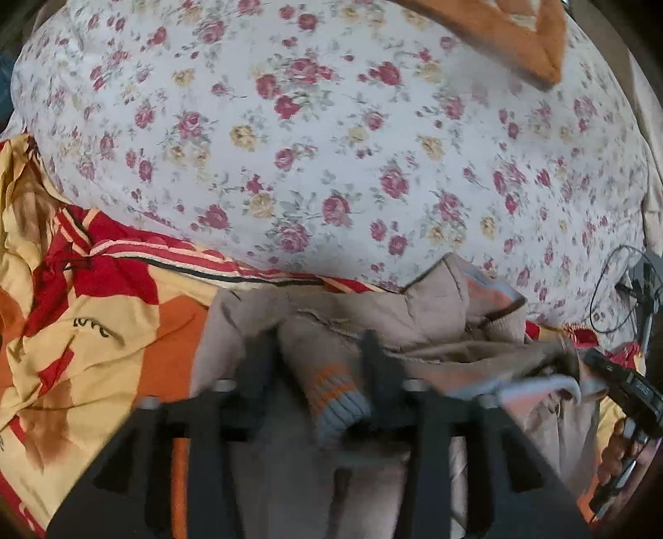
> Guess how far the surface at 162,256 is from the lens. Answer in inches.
about 8.7 in
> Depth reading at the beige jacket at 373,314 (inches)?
about 8.6 in
